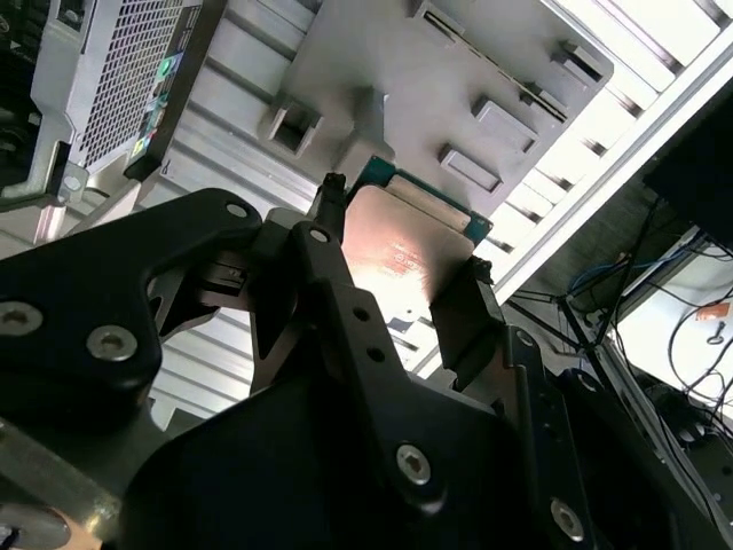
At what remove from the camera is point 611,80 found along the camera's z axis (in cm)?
36.3

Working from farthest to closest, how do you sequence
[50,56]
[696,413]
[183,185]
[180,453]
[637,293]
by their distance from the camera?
1. [696,413]
2. [637,293]
3. [183,185]
4. [50,56]
5. [180,453]

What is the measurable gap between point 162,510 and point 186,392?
23.00 inches

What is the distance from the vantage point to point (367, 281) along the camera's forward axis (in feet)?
0.49

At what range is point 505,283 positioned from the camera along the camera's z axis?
47.5 cm

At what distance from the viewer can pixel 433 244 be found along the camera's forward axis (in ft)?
0.47

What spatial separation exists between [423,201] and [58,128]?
0.697 feet

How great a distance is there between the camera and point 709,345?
1439 millimetres

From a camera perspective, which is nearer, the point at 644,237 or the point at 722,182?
the point at 722,182

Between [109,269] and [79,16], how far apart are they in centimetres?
18.5

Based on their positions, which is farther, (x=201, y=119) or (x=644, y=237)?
(x=644, y=237)

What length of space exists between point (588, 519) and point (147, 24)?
303 millimetres

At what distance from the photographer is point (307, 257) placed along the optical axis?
97mm

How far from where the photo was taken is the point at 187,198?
100 millimetres

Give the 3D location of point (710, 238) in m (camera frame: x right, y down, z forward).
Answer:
(0.857, -0.084, 1.111)

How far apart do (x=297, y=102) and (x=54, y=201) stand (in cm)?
19.4

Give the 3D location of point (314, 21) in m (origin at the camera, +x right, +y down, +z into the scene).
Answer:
(-0.038, -0.190, 0.340)

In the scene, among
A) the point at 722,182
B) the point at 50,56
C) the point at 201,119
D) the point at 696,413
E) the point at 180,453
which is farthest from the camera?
the point at 696,413

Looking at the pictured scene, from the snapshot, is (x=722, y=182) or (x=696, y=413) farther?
(x=696, y=413)

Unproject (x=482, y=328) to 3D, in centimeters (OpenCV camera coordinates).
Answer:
(3.3, 1.5, 12.7)

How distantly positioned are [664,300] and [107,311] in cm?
158.2

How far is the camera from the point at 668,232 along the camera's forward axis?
4.406 feet

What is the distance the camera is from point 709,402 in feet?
5.24
